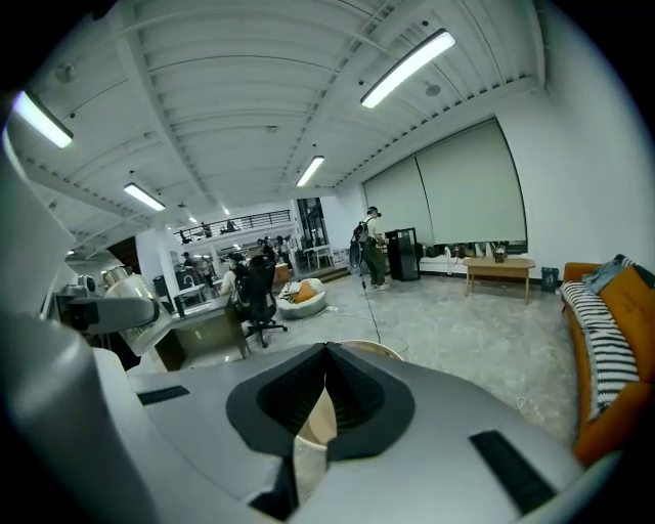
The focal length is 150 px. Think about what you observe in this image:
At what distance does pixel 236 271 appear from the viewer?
1.791m

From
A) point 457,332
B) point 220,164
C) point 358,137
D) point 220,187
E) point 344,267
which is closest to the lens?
point 457,332

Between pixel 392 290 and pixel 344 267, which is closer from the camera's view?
pixel 392 290

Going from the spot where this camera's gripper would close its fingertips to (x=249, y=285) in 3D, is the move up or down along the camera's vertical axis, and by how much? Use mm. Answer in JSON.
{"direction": "down", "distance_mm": 187}

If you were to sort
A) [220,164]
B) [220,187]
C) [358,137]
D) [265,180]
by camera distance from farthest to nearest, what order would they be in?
[265,180] → [220,187] → [358,137] → [220,164]

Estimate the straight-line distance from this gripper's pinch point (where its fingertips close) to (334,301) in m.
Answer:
2.678

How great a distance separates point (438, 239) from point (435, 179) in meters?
1.193

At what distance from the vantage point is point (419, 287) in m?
2.429

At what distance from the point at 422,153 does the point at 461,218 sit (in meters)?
1.508

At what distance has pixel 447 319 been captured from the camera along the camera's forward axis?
137.4cm

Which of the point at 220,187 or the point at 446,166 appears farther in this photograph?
the point at 220,187

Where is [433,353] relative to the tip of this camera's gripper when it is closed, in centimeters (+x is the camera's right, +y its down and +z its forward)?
(88.3, 68.8, 92.1)

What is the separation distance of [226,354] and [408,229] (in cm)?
330.3

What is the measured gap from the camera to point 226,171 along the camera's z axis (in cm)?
230.0

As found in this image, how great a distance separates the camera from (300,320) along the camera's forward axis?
7.274 ft

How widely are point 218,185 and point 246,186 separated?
639 millimetres

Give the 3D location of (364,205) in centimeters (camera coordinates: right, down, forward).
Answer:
(102.6, -162.8, 404.3)

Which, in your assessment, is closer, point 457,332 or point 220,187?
point 457,332

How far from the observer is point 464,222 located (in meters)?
2.177

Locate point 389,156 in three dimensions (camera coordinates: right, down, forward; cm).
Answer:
(133.8, -234.5, 281.8)

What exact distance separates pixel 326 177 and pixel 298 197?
0.987m

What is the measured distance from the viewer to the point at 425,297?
202.2cm

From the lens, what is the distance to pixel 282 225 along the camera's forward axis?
5120 mm

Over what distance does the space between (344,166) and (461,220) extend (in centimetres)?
282.1

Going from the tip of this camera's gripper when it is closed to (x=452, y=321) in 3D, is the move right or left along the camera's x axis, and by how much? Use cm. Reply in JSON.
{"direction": "right", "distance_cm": 132.5}

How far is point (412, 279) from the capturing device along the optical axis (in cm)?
284.4

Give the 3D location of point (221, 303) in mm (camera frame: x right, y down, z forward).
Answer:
(-965, 358, 1225)
